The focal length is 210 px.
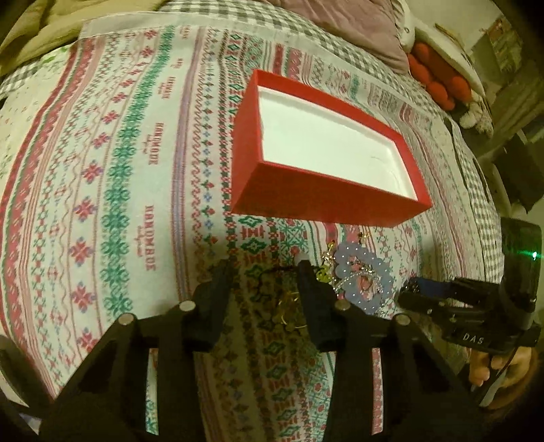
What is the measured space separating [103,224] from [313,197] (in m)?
0.13

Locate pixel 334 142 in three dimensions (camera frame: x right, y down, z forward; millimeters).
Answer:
(56, -58, 154)

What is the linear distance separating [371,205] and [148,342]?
0.16 metres

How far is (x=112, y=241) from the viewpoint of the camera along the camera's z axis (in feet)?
0.33

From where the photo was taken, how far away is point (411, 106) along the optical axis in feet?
1.13

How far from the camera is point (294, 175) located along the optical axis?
0.10m

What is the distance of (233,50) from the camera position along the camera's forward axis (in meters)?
0.21

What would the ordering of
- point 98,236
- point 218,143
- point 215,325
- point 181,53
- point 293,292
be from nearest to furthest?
point 215,325
point 98,236
point 293,292
point 218,143
point 181,53

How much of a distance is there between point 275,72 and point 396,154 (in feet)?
0.63

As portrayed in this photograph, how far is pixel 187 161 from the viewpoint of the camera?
135mm

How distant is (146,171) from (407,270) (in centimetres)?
26.1

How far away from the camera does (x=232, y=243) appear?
128 mm

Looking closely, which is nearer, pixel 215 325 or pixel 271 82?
pixel 215 325

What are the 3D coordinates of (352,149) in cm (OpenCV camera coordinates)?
(7.6, -5.5, 16.2)

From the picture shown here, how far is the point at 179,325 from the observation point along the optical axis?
0.07 m

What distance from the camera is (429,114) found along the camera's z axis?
39.1cm

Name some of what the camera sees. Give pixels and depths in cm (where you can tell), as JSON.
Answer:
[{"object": "pale lilac bead bracelet", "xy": [377, 268]}, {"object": "red box", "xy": [316, 201], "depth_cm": 12.8}, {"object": "mauve pillow", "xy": [357, 30]}]

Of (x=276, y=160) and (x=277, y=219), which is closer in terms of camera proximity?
(x=276, y=160)
